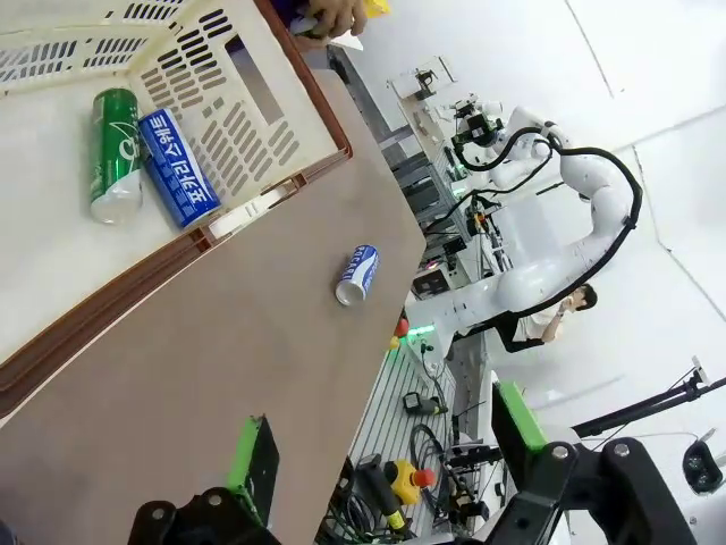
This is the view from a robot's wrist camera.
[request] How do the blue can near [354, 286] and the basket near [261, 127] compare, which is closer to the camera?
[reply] the basket
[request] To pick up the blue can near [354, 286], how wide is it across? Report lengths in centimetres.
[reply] 4.9 cm
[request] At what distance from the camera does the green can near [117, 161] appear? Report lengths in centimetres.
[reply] 31.0 cm
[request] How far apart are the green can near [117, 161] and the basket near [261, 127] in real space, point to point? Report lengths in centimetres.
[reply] 15.3 cm
